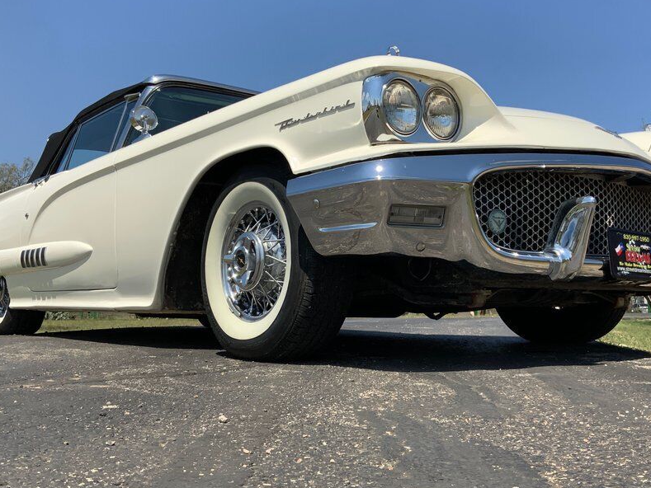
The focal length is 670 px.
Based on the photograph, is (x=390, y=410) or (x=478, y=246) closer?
(x=390, y=410)

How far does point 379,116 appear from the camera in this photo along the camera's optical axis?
2662mm

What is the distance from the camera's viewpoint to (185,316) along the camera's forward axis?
438 cm

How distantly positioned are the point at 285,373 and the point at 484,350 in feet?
5.10

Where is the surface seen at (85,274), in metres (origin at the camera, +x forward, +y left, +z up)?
(4.49, 1.58, -0.19)

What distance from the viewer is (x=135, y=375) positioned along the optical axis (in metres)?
2.87

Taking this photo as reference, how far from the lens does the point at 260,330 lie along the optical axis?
3139 mm

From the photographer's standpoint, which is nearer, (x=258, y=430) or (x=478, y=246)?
(x=258, y=430)

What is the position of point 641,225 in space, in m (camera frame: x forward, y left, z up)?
(3.27, -1.55, 0.09)

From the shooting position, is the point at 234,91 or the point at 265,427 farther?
the point at 234,91

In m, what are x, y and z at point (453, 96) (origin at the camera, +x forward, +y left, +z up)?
(2.86, -0.55, 0.64)

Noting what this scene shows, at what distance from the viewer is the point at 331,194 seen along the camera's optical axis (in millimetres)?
2715

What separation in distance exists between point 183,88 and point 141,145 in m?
0.98

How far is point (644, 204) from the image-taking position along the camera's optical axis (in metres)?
3.29

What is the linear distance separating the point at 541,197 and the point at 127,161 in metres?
2.47

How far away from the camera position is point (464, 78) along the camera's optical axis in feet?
9.27

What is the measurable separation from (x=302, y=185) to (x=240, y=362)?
3.02 feet

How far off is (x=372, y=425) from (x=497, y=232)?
1183 millimetres

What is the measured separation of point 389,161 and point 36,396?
1.54 meters

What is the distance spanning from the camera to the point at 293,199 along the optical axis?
2.88 m

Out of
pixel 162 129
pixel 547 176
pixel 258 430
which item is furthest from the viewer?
pixel 162 129

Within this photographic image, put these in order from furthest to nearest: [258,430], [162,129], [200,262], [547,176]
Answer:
[162,129]
[200,262]
[547,176]
[258,430]

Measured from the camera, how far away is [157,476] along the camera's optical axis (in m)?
1.52
